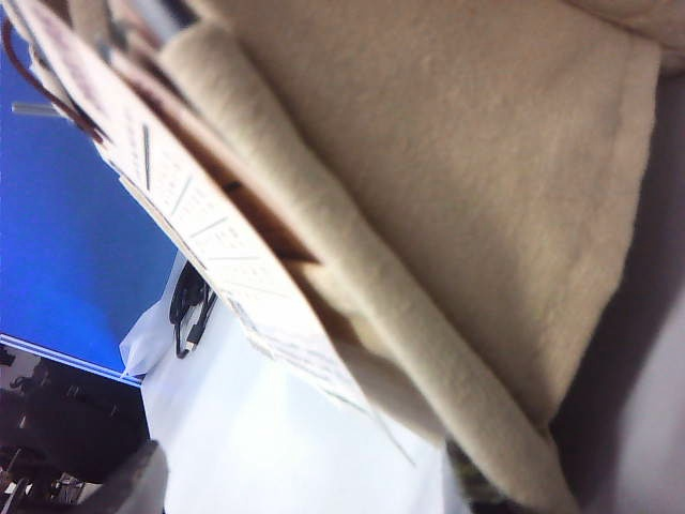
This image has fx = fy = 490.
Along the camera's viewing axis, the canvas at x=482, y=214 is 94 millimetres out.
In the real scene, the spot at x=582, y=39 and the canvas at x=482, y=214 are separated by 49 millimetres, point to point.
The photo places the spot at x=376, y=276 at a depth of 80 millimetres.
